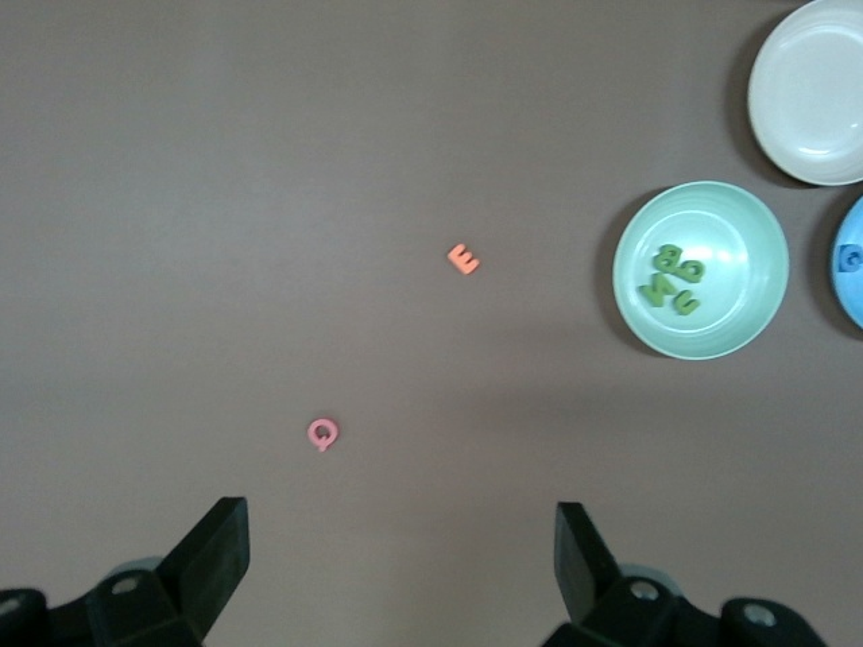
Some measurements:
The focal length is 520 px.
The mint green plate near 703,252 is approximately 19.7 cm in width.
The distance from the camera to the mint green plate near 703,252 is 59.8 cm.
